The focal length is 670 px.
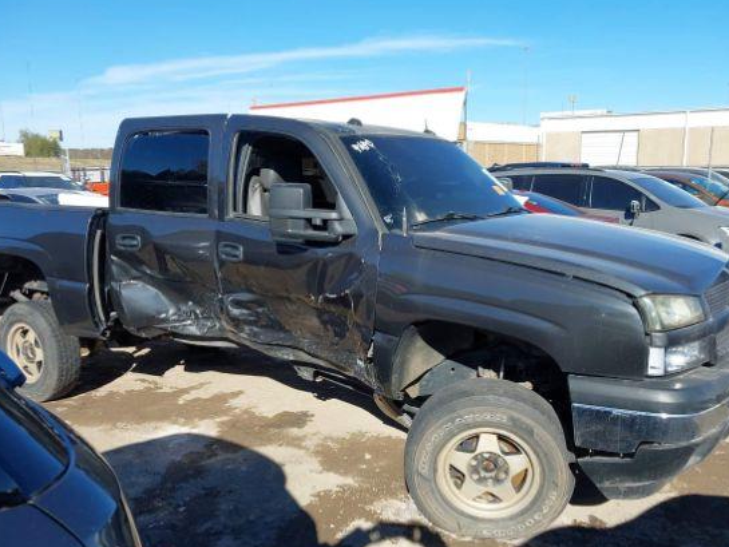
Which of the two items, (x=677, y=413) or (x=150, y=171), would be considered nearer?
(x=677, y=413)

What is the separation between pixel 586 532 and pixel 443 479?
787 mm

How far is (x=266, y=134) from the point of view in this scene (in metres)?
4.27

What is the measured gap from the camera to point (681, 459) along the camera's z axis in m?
2.97

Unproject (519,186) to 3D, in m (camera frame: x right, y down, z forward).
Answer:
(2.59, -1.45, 11.13)

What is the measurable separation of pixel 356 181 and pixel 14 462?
8.54ft

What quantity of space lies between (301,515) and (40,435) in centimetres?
213

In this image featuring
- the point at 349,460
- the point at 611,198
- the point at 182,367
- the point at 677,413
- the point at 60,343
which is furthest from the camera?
the point at 611,198

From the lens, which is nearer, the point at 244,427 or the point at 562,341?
the point at 562,341

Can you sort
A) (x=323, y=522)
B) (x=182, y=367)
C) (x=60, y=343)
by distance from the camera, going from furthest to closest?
1. (x=182, y=367)
2. (x=60, y=343)
3. (x=323, y=522)

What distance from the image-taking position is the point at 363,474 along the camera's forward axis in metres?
4.07

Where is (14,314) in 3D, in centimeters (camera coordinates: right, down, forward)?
(-284, 34, 541)

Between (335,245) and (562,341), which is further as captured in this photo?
(335,245)

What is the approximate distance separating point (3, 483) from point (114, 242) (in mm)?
3616

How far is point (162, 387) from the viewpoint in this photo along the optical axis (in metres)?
5.80

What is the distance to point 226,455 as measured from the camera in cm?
435

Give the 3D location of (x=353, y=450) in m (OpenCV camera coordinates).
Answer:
(-0.07, 1.18, 4.43)

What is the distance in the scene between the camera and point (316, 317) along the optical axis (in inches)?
155

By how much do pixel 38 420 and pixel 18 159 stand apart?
67.6 metres

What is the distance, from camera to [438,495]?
341 centimetres

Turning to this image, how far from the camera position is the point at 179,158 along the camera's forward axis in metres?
4.63

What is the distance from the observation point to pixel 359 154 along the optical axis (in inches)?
156

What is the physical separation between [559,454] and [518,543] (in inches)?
20.8
